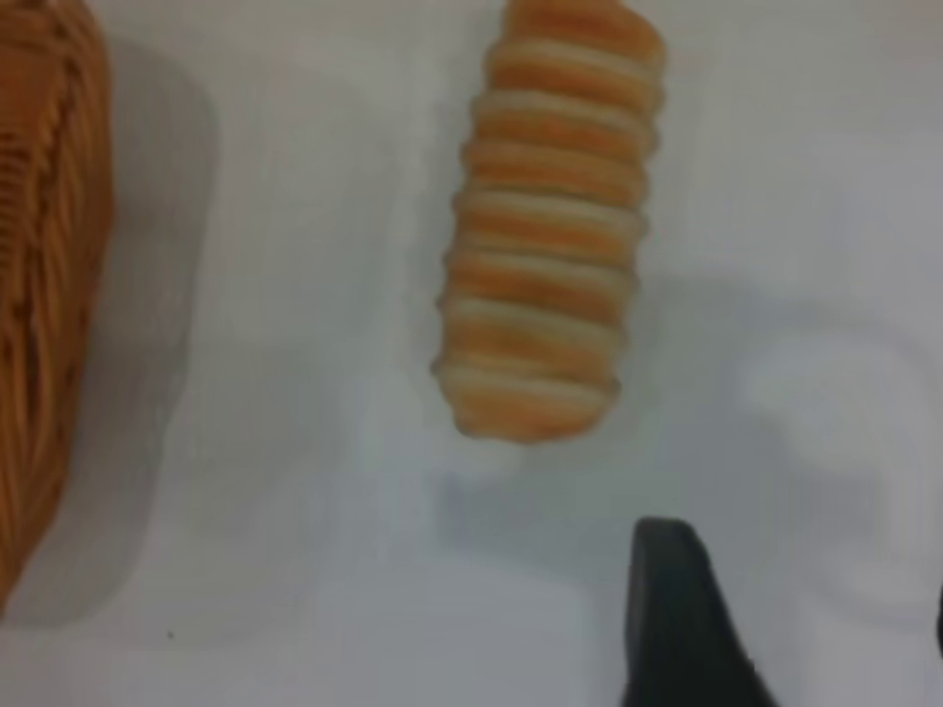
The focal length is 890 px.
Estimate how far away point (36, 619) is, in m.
0.315
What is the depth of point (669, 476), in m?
0.316
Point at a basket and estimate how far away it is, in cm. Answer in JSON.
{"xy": [53, 62], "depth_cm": 22.9}
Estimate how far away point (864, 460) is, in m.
0.317
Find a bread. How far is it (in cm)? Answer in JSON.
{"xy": [541, 286], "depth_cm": 27.6}
